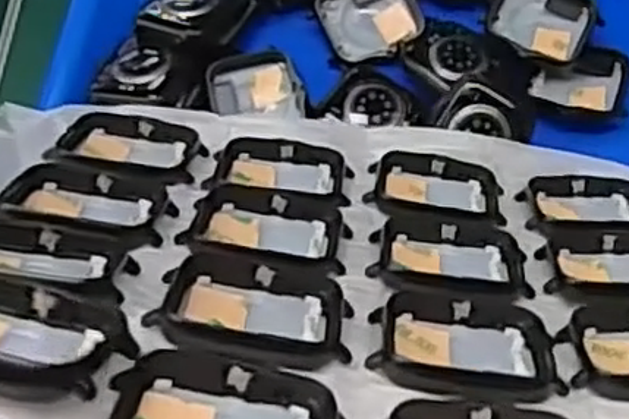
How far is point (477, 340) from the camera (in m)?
0.230
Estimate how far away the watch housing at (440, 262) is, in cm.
28.0
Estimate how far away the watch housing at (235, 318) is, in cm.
22.8
